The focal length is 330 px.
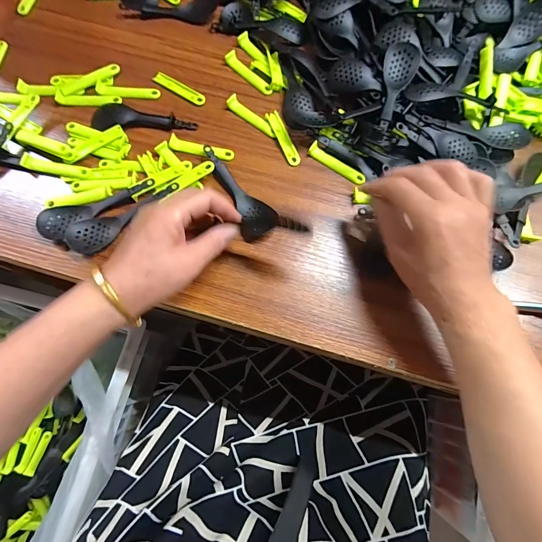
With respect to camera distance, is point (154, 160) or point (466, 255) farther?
point (154, 160)

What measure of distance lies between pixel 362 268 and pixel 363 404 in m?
0.254

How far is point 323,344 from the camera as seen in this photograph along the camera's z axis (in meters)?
0.347

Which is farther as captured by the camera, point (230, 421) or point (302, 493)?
point (230, 421)

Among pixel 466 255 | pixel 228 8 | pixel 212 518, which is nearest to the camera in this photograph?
pixel 466 255

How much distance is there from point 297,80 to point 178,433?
1.692 ft

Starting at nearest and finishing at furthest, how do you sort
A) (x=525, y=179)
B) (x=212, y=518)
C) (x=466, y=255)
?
(x=466, y=255), (x=212, y=518), (x=525, y=179)

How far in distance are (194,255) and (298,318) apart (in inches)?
5.10

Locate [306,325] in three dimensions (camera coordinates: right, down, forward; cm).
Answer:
(3.8, 5.7, 35.1)

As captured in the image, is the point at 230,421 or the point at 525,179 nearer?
the point at 525,179

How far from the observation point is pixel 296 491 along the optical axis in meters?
0.368

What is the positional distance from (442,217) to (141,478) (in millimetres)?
476

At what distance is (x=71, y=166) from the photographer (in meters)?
0.389

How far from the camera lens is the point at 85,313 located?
0.256 meters

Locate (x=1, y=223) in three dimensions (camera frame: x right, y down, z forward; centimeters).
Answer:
(-30.1, -5.3, 37.3)

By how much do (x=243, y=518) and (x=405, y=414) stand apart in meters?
0.287

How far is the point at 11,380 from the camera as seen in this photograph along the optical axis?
23.3 cm

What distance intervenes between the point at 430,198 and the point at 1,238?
44.0 cm

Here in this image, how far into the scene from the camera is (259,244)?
1.233ft

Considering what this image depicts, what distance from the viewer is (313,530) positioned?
0.366 meters

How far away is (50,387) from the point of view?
262mm

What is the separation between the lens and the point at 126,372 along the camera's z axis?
1.743 ft

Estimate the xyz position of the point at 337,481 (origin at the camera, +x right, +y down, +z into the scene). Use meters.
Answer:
(0.089, 0.283, 0.448)
